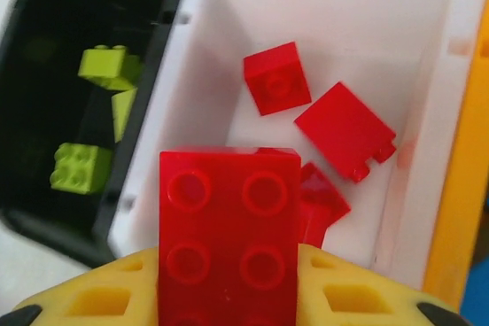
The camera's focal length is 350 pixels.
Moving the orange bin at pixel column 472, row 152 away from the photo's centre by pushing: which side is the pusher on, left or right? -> left
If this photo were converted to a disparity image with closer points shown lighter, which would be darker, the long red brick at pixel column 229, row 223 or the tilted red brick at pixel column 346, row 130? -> the tilted red brick
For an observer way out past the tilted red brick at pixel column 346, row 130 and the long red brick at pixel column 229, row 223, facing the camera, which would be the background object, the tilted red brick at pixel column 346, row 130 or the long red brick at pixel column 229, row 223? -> the long red brick
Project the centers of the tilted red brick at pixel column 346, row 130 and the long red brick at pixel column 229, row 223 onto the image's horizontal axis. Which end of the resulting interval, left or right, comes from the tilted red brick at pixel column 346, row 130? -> right
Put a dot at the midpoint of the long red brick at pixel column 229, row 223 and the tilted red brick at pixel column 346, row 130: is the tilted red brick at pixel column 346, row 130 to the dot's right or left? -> right
